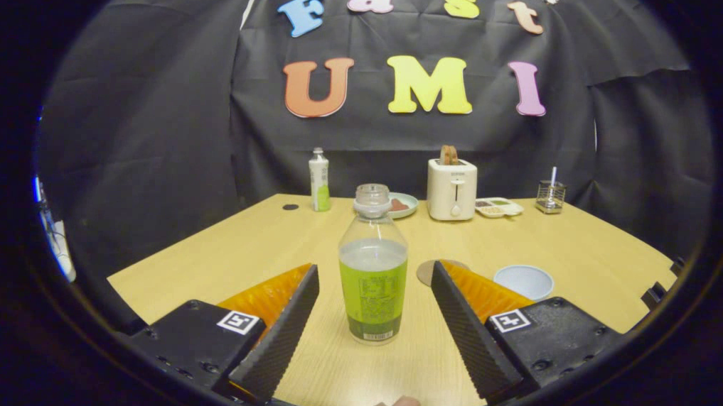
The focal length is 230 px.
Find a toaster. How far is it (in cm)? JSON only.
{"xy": [451, 179], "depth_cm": 58.0}
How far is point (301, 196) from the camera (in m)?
0.879
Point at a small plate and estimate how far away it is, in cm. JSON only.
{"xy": [407, 199], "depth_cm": 76.3}
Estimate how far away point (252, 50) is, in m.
0.850
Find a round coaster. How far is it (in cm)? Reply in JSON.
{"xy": [426, 268], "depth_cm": 36.4}
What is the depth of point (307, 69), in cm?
90.2
